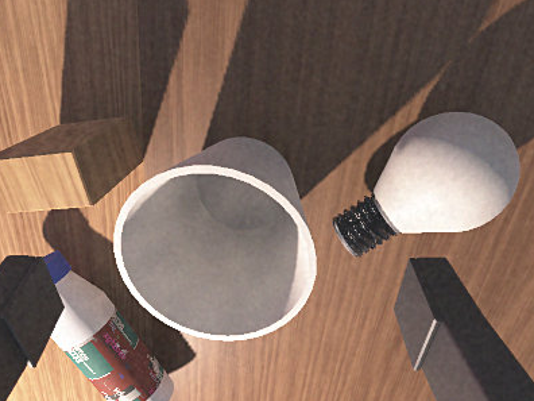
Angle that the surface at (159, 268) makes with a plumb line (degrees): 9
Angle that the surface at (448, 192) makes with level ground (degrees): 17
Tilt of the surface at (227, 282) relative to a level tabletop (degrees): 81
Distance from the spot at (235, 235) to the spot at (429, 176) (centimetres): 11.5
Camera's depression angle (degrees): 65
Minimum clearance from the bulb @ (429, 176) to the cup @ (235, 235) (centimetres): 1.7
